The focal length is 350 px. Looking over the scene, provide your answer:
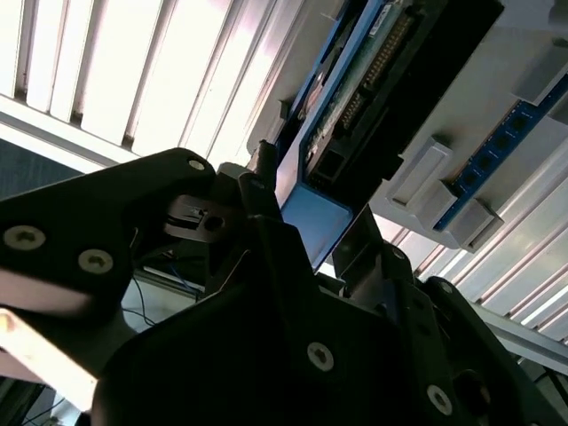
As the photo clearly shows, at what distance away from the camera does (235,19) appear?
22.6 centimetres

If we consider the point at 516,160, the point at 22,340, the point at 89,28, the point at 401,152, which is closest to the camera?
the point at 22,340

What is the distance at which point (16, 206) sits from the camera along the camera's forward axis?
67mm

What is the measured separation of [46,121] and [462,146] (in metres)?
0.314

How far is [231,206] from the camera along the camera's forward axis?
0.344 ft

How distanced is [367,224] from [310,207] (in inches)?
1.19

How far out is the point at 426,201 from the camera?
28.0cm

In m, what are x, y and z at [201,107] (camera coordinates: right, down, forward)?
(-0.060, -0.076, 0.257)

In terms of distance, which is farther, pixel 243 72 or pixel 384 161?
pixel 243 72

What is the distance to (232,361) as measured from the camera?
0.064 meters

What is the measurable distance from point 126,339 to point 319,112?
0.347 ft

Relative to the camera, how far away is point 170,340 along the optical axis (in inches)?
2.41

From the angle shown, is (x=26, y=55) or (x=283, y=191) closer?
(x=283, y=191)

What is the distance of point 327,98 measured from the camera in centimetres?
13.5

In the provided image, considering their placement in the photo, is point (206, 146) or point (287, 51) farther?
point (206, 146)

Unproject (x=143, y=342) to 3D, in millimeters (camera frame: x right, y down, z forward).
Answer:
(-24, 22, 59)

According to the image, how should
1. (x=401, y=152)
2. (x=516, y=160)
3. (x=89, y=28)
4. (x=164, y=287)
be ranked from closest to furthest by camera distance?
(x=401, y=152)
(x=89, y=28)
(x=516, y=160)
(x=164, y=287)

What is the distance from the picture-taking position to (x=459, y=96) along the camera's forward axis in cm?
24.1

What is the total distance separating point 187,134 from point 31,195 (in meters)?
0.205

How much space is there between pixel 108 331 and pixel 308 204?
0.069 m

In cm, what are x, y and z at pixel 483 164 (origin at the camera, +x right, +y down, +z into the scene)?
(14.3, -3.3, 24.9)

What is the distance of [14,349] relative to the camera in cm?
6.4

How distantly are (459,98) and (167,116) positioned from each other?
0.210 meters
